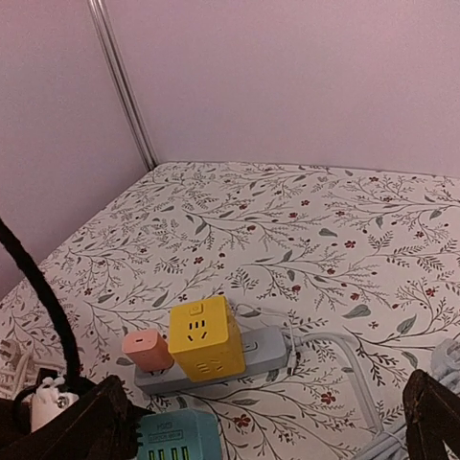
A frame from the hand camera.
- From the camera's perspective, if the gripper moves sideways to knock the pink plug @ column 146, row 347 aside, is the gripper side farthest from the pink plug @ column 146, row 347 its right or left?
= right
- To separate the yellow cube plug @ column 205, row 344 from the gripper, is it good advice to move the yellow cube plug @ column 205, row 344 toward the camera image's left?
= yes
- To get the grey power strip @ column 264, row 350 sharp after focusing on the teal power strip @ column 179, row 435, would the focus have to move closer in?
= no
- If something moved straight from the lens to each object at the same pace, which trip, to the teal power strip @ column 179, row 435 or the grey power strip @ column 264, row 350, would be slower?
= the grey power strip
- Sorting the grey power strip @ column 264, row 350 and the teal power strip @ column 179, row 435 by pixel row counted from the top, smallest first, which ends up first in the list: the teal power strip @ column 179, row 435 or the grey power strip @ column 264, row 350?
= the grey power strip
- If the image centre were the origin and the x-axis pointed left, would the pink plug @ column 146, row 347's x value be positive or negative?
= positive
